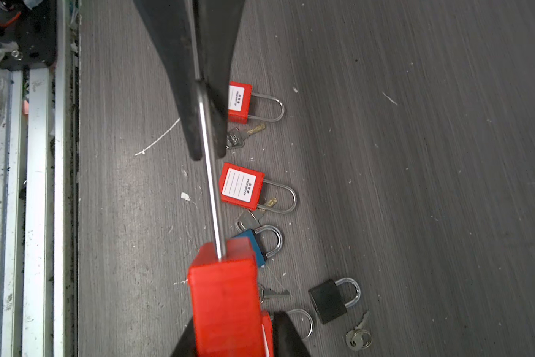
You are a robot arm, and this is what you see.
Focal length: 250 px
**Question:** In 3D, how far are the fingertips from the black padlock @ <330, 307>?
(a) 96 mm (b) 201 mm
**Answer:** (b)

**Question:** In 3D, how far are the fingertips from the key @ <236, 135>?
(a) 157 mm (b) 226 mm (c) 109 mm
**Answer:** (b)

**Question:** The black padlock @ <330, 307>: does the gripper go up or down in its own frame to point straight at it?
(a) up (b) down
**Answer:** (b)

